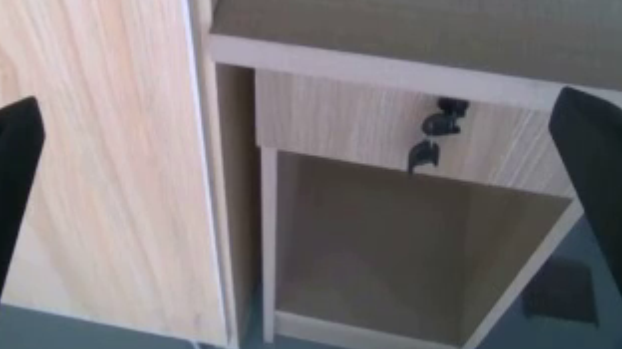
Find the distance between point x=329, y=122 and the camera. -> 52.5 cm.
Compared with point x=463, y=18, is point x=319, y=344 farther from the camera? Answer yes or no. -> Yes.
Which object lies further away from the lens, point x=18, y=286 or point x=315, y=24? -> Point x=18, y=286.
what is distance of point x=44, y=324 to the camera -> 104.9 cm.
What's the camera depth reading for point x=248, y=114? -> 62.1 cm.
